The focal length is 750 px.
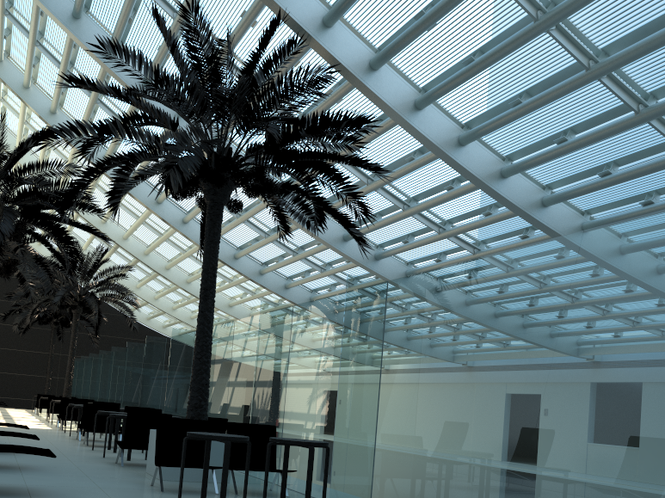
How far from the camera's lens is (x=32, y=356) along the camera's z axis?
37.8 meters

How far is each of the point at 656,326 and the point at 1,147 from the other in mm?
13464

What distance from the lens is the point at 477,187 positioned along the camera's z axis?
13.1 metres

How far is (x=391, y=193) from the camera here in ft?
51.7

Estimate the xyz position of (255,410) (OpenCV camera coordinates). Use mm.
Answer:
(-1110, 2312, 10536)

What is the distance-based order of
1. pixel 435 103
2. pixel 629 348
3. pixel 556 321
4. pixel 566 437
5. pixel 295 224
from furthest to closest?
pixel 295 224, pixel 435 103, pixel 556 321, pixel 566 437, pixel 629 348

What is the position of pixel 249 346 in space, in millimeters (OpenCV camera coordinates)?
(-1400, 1644, 12589)

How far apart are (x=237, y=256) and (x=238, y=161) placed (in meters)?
12.7

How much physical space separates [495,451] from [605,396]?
1295mm

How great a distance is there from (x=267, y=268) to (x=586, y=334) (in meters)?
18.0

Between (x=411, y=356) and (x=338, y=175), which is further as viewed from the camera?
(x=338, y=175)

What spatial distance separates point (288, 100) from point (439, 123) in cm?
320

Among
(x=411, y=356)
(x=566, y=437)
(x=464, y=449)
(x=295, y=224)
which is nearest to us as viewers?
(x=566, y=437)

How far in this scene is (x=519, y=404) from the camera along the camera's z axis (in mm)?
6096

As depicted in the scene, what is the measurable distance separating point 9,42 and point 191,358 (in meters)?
11.1

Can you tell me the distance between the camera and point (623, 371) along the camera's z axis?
5.19 metres

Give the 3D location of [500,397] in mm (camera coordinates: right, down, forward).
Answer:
(1431, 1266, 6331)

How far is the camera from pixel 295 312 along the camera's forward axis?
35.9ft

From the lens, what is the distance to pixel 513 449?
19.9ft

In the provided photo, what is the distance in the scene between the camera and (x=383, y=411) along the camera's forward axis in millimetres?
8100

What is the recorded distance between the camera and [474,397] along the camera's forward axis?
21.8ft

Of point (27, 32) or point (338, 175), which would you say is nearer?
point (338, 175)

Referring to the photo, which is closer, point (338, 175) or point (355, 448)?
point (355, 448)
